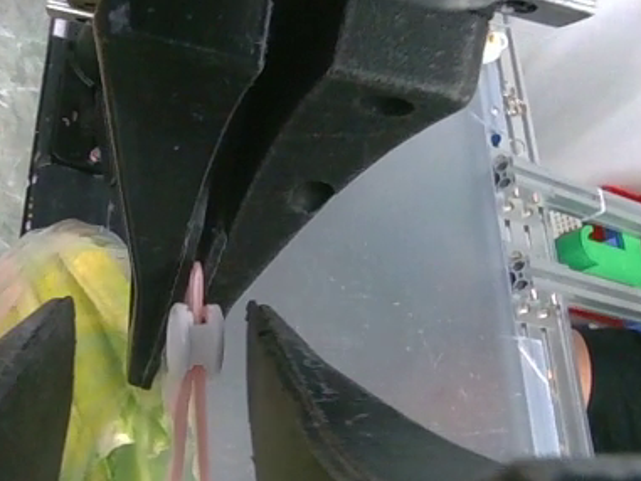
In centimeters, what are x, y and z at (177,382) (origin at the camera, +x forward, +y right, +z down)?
(14.9, -3.0, 3.0)

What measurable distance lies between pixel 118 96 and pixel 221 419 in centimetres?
46.7

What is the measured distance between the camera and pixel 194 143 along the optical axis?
4.64 inches

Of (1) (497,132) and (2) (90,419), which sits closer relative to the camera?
(2) (90,419)

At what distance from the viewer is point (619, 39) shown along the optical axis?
149.1cm

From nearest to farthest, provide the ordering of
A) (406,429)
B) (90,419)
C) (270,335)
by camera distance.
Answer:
(406,429) < (270,335) < (90,419)

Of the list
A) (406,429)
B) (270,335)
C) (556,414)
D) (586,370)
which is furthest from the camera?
(586,370)

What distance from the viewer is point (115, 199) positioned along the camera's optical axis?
1.809 ft

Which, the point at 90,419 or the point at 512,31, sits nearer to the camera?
the point at 90,419

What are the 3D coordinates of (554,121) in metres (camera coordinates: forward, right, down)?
(1.763, 0.519, -0.271)

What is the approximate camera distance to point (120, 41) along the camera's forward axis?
0.09 meters

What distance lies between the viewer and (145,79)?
10.1 cm

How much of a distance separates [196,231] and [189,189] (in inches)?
0.57

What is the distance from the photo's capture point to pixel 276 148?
11.9cm

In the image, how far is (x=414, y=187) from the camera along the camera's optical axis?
0.77 m

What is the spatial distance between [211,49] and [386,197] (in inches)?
25.56

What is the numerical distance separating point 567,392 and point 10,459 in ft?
2.51

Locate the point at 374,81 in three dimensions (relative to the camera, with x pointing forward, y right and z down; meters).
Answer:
(0.099, 0.007, -0.021)

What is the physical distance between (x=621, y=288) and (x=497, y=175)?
18.6 cm

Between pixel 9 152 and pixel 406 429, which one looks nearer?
pixel 406 429

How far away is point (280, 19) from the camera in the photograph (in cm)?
11.0

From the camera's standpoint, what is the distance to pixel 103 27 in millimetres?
90

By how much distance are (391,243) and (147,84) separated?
623 mm
